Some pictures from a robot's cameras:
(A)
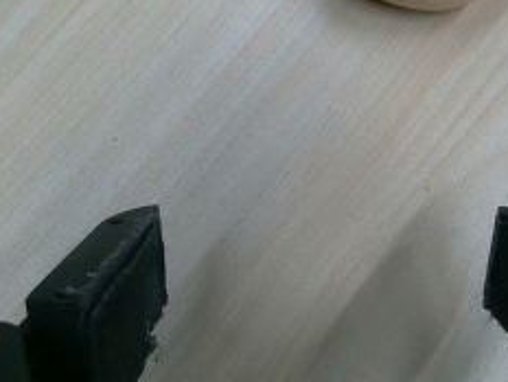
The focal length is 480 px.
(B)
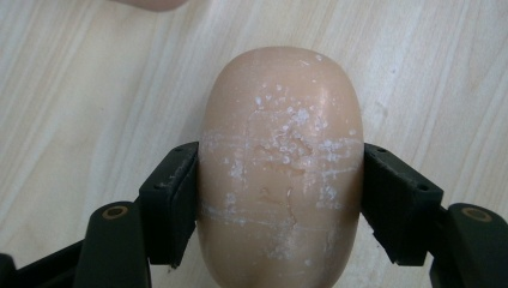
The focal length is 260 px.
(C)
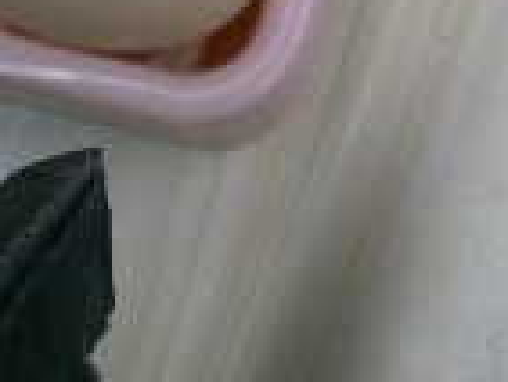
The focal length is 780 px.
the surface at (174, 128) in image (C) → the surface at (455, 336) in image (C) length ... 7cm
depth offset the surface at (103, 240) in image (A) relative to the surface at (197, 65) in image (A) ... -5cm
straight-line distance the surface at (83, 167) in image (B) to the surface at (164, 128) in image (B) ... 5cm
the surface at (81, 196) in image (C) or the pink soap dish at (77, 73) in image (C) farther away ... the pink soap dish at (77, 73) in image (C)
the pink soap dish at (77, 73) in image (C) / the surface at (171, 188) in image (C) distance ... 4cm
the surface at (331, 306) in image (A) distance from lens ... 12cm
